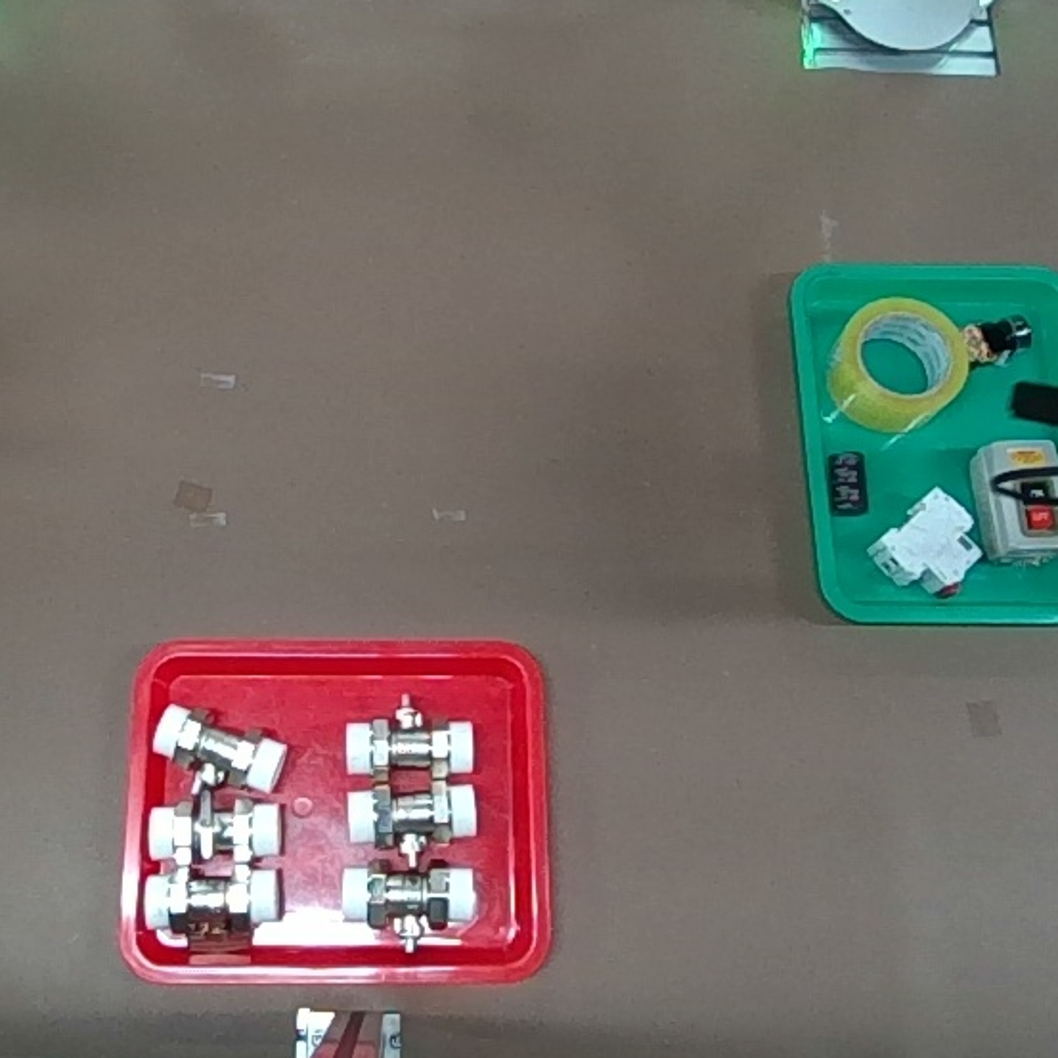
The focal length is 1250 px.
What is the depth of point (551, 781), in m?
1.02
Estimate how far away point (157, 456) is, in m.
1.12
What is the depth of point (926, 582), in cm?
106.1
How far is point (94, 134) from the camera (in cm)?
123.5
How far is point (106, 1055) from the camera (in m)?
0.97
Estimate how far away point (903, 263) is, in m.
1.16
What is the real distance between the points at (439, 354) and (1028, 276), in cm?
54.7
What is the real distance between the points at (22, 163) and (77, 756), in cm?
57.7
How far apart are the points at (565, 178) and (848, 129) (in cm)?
28.4
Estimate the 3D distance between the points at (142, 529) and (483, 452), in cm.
31.1
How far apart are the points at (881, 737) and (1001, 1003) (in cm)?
21.6
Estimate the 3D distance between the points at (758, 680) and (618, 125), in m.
0.56
